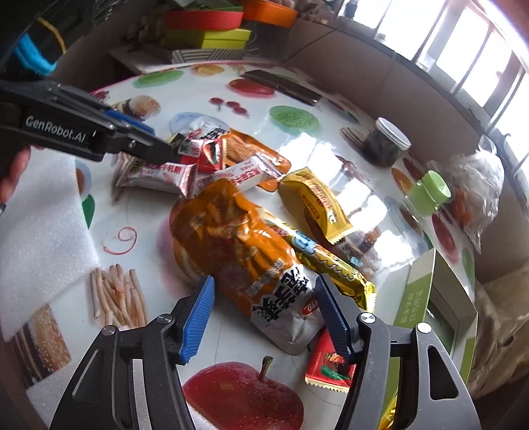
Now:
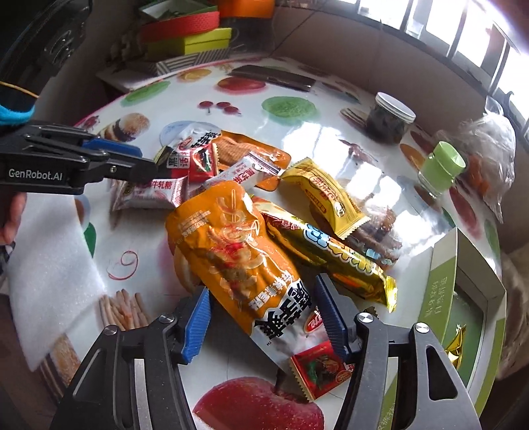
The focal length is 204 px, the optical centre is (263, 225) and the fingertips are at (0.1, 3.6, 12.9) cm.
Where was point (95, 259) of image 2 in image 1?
[91, 231]
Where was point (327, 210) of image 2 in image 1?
[321, 217]
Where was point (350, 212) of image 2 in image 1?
[341, 221]
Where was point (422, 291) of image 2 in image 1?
[398, 301]
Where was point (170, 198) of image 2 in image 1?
[177, 183]
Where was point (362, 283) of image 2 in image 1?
[344, 287]
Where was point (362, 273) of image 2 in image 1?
[345, 279]
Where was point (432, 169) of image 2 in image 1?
[419, 194]
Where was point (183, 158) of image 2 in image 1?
[195, 147]
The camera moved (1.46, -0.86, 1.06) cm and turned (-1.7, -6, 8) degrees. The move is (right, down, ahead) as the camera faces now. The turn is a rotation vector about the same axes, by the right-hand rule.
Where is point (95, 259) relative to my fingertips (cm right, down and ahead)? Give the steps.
Same point in image 1: (91, 231)
Lens distortion: too large to triangulate
Depth ≈ 12.0 cm
Right of the camera ≈ -13.4 cm
Down from the camera ≈ 2.7 cm
Offset = (right, down, depth) - fingertips = (-13.4, 2.7, 12.0) - (0.1, 3.6, 12.9) = (-13.5, -0.9, -0.9) cm
Between the fingers? no
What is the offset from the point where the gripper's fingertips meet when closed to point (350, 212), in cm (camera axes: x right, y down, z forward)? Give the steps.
Same point in image 1: (341, 221)
Lens distortion: too large to triangulate
Depth ≈ 15.2 cm
Right of the camera ≈ 6.9 cm
Down from the camera ≈ -1.0 cm
Offset = (right, down, depth) - fingertips = (6.9, -1.0, 15.2) - (0.1, 3.6, 12.9) = (6.8, -4.6, 2.3) cm
Between the fingers? no
